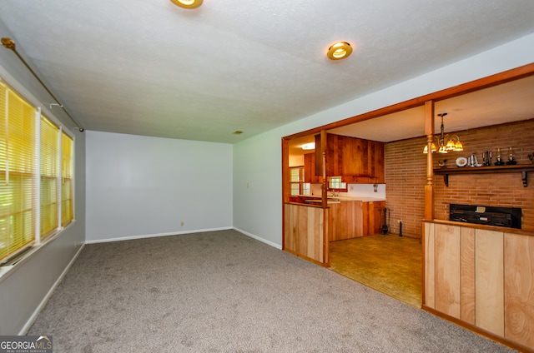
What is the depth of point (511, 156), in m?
4.000
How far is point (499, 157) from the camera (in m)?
4.115
